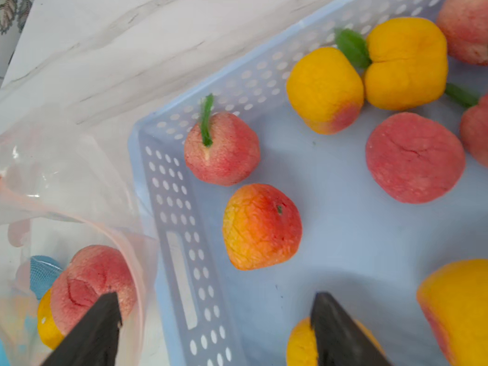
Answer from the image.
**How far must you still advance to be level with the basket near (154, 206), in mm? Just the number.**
139

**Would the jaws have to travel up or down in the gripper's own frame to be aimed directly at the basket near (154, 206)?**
down

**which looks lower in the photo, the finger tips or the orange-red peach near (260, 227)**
the finger tips

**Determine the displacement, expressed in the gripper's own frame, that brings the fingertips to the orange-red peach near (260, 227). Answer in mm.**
right: 34, then down: 72, then forward: 118

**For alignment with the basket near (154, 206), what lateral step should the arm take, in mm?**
left: 49

